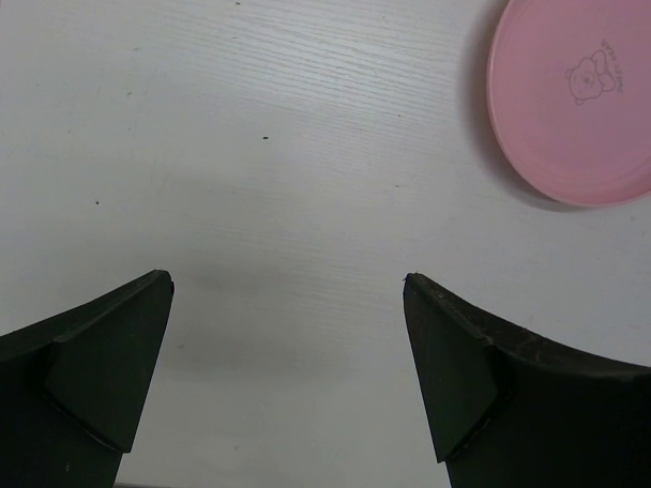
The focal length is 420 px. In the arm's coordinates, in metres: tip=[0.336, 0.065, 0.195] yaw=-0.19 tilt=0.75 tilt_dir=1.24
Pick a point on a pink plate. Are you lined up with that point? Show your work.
Pink plate: at (569, 78)
Where the gripper would land, going straight down: (267, 222)
Gap right in the image: about 0.238 m
Gap up in the image: about 0.111 m
Image right, in the arm's axes = (cos(yaw), sin(yaw)) = (cos(-0.19), sin(-0.19)) = (0.982, -0.189)
Image up, in the arm's axes = (-sin(yaw), cos(yaw)) = (0.189, 0.982)
Move = gap right * image right + gap up * image up = 0.238 * (0.982, -0.189) + 0.111 * (0.189, 0.982) = (0.255, 0.064) m
New position = tip + move = (0.336, 0.065) + (0.255, 0.064) = (0.591, 0.129) m
Distance to move = sqrt(0.255^2 + 0.064^2) = 0.263 m
Lined up (within 0.02 m)? 0.263 >= 0.02, so no
